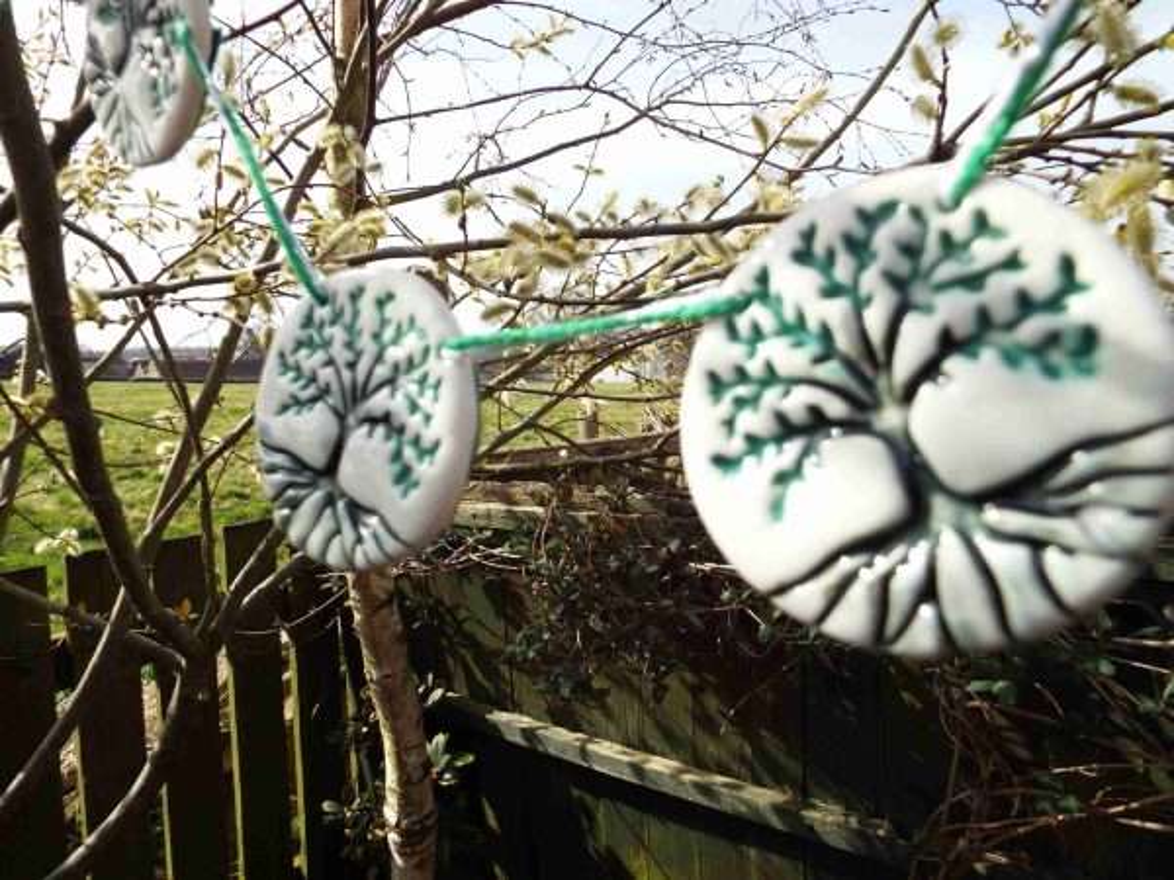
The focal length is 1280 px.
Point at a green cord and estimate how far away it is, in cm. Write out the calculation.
Position in the image: (607, 321)
Opposite edges: (443, 345), (748, 302)
Span in pixels = √((748 - 443)² + (345 - 302)²) = 308 px
Physical span ≈ 6.5 cm
Distance from the camera = focal length · physical span / span in pixels = 1280 · 6.5 / 308 = 27.0 cm
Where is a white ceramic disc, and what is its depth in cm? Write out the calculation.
Position in the image: (366, 421)
Opposite edges: (355, 570), (378, 272)
Span in pixels = √((378 - 355)² + (570 - 272)²) = 299 px
Physical span ≈ 7.0 cm
Distance from the camera = focal length · physical span / span in pixels = 1280 · 7.0 / 299 = 30.0 cm
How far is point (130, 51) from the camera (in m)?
0.344
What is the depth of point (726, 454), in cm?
26.2
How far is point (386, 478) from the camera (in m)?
0.296
